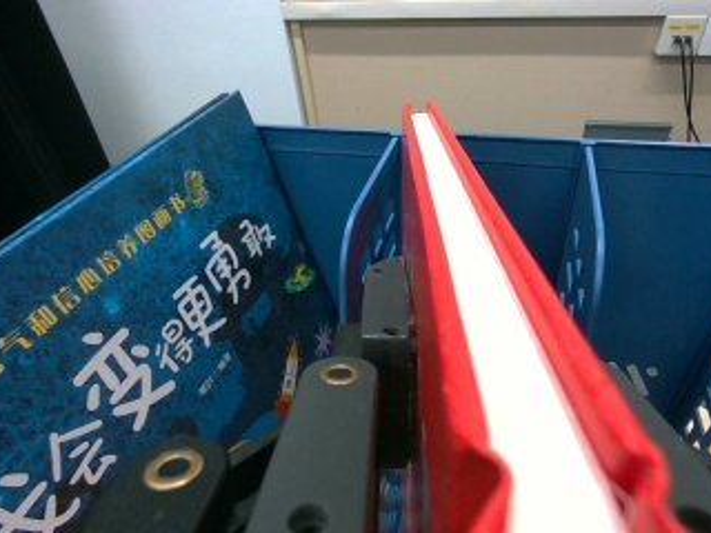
What's the distance to pixel [21, 265] from the camera position, in cm? -> Around 14 centimeters
Can you see whether pixel [309, 36] or pixel [85, 94] is farther from the camera? -> Pixel [85, 94]
From the camera's point of view, which is nearer: pixel [249, 34] or pixel [647, 254]? -> Pixel [647, 254]
Next, the distance between pixel [647, 254] and pixel [85, 94]. (in cm) -> Around 183 centimeters
Give the depth of pixel [214, 172] relative to the camera. (in cm) -> Around 21 centimeters
Give the depth of pixel [65, 187] relative to the camera. (in cm) -> Around 148 centimeters
